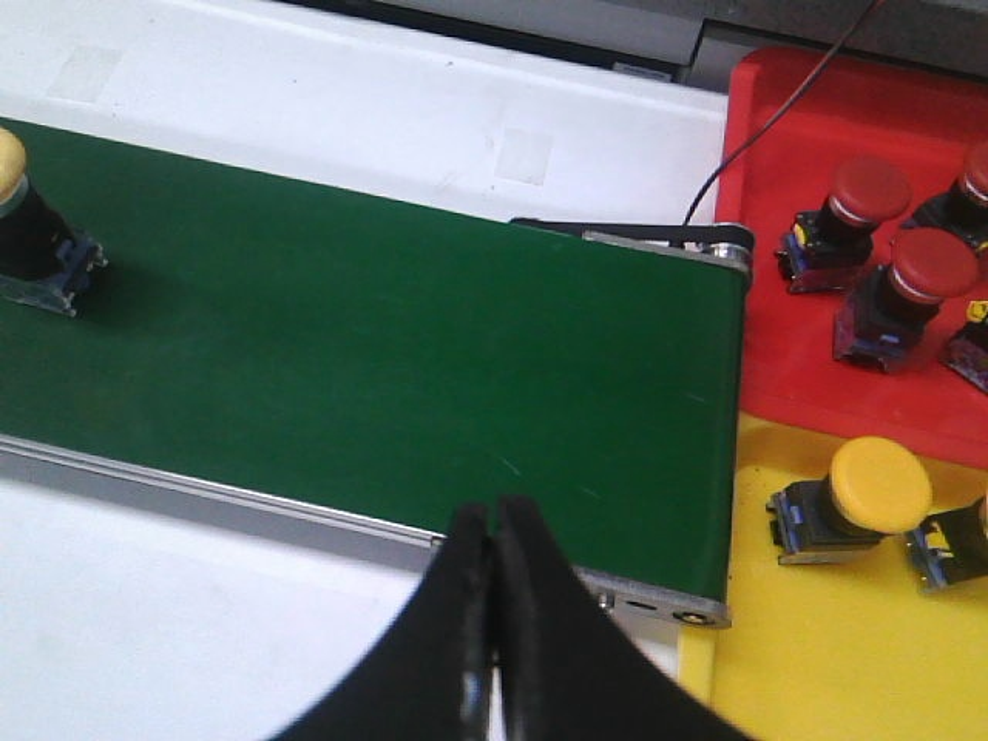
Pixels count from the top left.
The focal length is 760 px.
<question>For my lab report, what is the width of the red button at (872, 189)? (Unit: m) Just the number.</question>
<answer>0.035</answer>
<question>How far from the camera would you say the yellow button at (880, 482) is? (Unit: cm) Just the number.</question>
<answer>29.3</answer>
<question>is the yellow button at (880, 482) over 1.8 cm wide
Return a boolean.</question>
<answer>true</answer>
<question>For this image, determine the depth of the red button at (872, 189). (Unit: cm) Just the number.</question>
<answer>36.2</answer>
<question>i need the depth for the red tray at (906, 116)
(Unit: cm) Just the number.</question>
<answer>46.9</answer>
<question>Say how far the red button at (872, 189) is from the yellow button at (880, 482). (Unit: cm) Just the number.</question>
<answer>14.7</answer>
